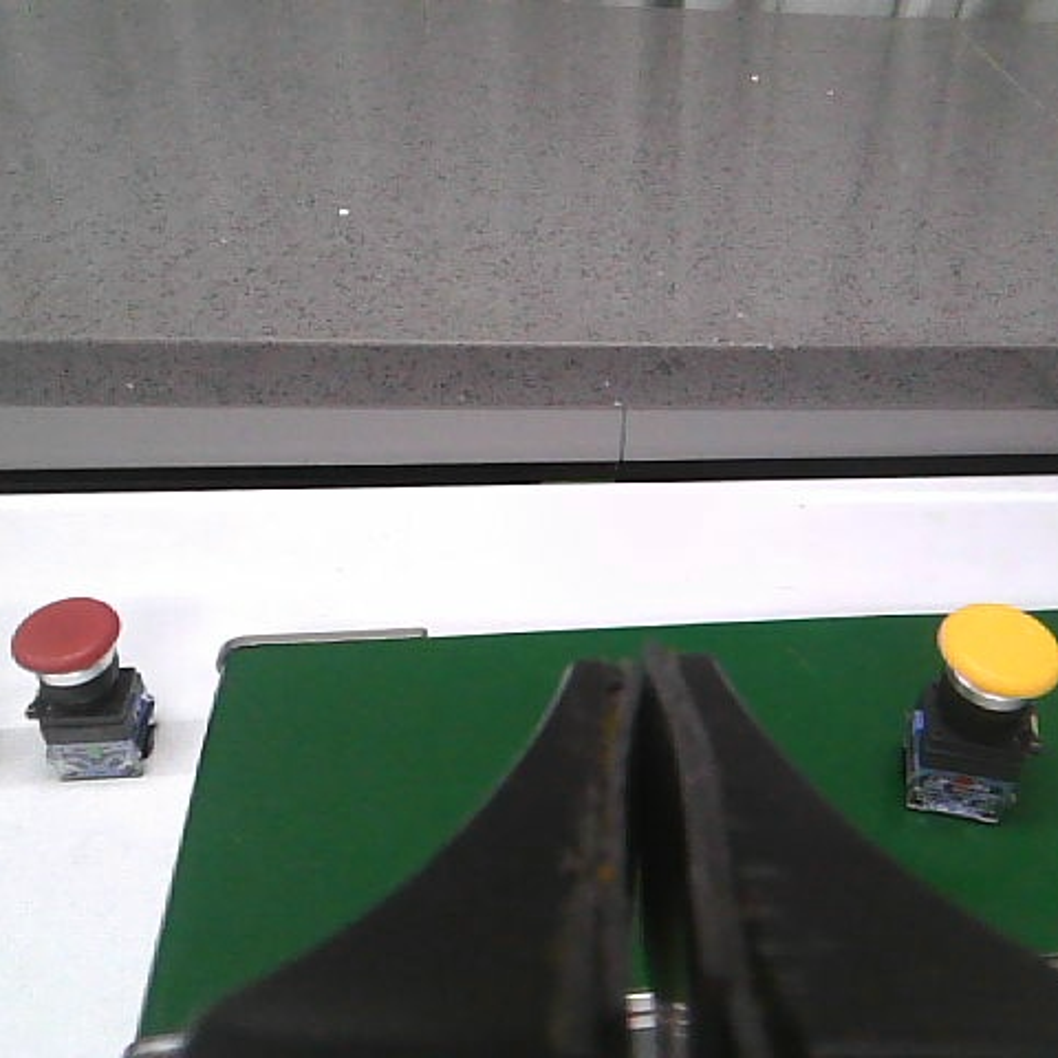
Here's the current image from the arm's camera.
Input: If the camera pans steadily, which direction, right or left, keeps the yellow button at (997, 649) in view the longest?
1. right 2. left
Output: 1. right
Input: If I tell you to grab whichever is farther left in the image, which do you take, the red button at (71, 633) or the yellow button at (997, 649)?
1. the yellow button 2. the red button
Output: 2. the red button
